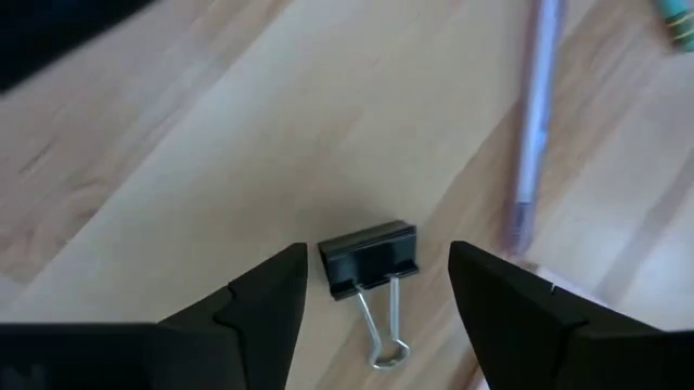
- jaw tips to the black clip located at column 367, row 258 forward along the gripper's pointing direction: 1.1 centimetres.
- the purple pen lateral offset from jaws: 7.3 centimetres right.
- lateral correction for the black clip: 0.4 centimetres left.
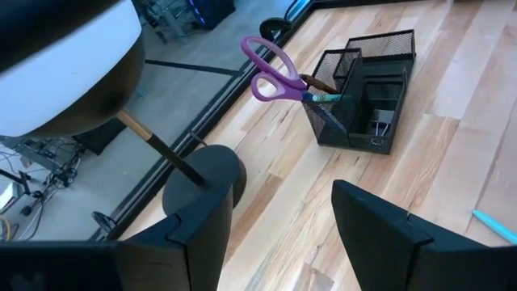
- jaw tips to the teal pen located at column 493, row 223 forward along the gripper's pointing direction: 11.8 centimetres.
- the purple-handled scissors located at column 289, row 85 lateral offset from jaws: 2.5 centimetres right.
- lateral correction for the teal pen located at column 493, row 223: 21.8 centimetres right.
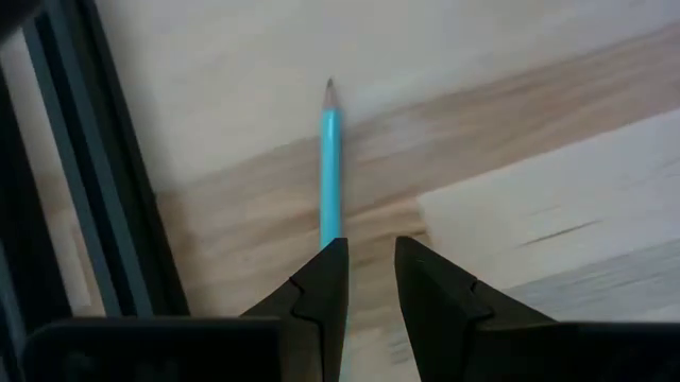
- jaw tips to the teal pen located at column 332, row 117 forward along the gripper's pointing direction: 4.2 centimetres.
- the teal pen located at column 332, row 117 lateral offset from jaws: 1.4 centimetres left.
